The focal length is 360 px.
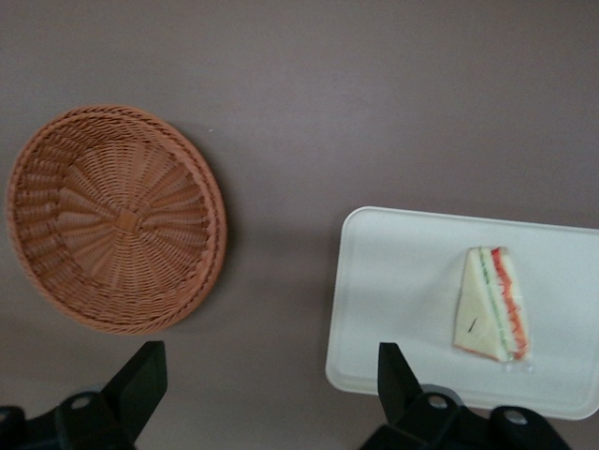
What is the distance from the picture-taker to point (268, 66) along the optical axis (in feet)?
1.515

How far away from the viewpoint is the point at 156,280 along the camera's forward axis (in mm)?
508

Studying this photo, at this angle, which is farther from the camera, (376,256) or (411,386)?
(376,256)

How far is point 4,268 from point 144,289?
225 millimetres

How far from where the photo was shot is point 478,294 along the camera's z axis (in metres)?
0.474

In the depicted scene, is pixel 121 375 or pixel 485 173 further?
pixel 485 173

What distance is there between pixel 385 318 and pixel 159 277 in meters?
0.320

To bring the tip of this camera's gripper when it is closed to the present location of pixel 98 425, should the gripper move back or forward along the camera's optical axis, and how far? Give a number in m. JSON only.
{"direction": "back", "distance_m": 0.073}

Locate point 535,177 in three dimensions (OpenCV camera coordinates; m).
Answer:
(0.298, -0.067, 0.460)

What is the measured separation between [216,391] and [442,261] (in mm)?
380

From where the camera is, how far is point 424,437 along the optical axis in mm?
85

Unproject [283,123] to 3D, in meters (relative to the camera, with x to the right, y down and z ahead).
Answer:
(-0.025, -0.139, 0.472)

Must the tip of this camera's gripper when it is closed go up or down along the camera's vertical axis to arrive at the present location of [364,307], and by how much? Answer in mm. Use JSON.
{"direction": "down", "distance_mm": 56}

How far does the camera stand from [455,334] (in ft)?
1.641

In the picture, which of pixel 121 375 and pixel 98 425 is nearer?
pixel 98 425

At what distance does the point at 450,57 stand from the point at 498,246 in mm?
247

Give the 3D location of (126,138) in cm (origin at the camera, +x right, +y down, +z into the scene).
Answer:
(-23.1, -12.1, 47.6)

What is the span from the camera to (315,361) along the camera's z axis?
0.525 m

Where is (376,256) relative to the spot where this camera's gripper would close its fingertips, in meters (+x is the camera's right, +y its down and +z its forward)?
(0.113, -0.017, 0.327)

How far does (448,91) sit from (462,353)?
35.3cm

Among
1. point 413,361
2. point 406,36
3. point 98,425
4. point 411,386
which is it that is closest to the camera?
point 98,425

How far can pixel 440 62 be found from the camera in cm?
44.6

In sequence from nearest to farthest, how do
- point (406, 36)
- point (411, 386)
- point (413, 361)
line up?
point (411, 386), point (406, 36), point (413, 361)

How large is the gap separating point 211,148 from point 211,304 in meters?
0.219

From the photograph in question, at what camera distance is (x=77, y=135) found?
45.9 cm

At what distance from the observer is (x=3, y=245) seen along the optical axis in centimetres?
53.2

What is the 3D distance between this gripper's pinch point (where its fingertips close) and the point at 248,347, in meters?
0.390
